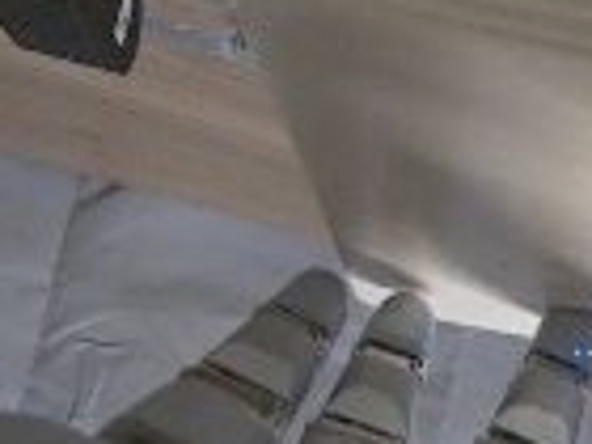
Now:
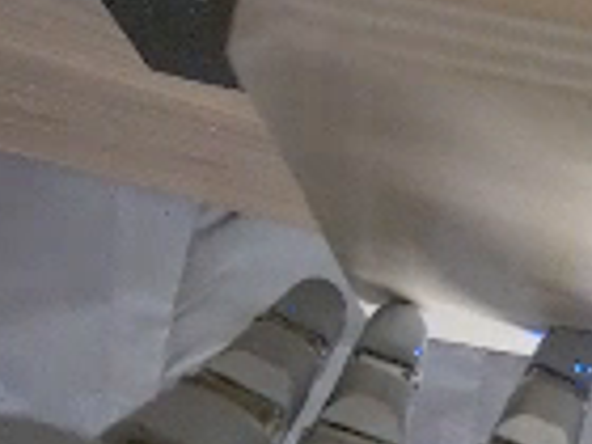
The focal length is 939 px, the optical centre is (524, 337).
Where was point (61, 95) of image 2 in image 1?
out of view
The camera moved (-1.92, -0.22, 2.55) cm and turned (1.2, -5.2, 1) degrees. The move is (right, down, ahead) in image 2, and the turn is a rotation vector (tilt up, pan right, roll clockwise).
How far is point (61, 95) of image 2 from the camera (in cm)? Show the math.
Match in image 1: out of view, so can't triangulate
Depth: about 30.9 cm
